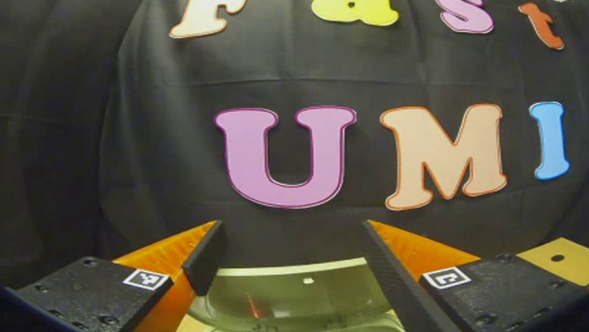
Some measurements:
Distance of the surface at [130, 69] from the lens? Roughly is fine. Approximately 0.64 m
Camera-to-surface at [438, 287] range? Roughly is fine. Approximately 0.07 m
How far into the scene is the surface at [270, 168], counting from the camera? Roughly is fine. Approximately 0.62 m
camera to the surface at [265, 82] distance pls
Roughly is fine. Approximately 0.60 m
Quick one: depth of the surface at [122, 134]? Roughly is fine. Approximately 0.63 m
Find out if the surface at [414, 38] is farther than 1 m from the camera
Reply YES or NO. NO
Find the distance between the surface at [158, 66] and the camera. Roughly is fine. Approximately 0.64 m
